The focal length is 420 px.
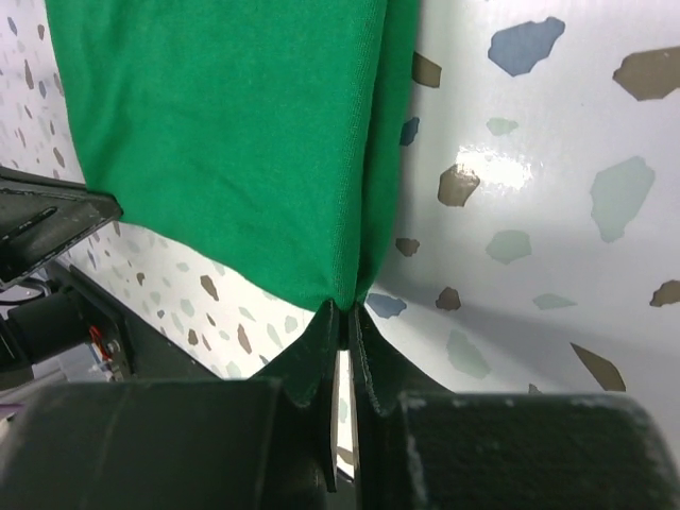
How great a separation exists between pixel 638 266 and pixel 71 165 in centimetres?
40.4

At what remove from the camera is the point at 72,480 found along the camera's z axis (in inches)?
1.15

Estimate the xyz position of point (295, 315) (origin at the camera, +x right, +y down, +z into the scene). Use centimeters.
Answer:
(-2.7, 2.7, 21.5)

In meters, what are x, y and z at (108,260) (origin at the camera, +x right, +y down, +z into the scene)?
(-0.217, -0.001, 0.376)

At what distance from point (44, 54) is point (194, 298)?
21.6 centimetres

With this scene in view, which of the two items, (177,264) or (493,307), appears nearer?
(493,307)

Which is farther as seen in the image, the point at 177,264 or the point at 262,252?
the point at 177,264

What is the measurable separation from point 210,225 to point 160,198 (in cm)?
4.3

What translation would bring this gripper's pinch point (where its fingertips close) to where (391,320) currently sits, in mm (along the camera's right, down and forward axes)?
(19, 6, 23)

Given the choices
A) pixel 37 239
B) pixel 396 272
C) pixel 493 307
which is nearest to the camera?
pixel 493 307

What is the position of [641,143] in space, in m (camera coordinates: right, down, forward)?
(0.070, -0.028, 0.099)

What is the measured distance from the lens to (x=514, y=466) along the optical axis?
0.098 ft

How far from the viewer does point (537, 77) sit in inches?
4.23

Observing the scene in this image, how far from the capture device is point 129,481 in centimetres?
2.9

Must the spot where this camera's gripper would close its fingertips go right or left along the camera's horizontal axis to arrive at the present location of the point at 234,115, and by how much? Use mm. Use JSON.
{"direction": "left", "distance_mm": 42}

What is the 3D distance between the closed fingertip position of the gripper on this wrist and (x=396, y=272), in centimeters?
2.7

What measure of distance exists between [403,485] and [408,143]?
121 millimetres

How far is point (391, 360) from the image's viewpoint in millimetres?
91

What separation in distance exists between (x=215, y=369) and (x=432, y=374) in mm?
195

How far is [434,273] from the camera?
0.495 ft

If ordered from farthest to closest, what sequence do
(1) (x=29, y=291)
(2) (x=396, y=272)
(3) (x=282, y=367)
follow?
(1) (x=29, y=291) → (2) (x=396, y=272) → (3) (x=282, y=367)

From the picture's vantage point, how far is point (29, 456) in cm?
3.0

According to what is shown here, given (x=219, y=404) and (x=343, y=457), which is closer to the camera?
(x=219, y=404)

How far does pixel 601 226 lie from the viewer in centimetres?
11.0

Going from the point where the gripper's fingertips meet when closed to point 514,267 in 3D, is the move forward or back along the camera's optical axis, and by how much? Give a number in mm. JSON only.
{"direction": "back", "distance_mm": 19}

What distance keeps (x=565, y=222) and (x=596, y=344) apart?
0.038 m

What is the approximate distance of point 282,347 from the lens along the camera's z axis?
0.236 metres
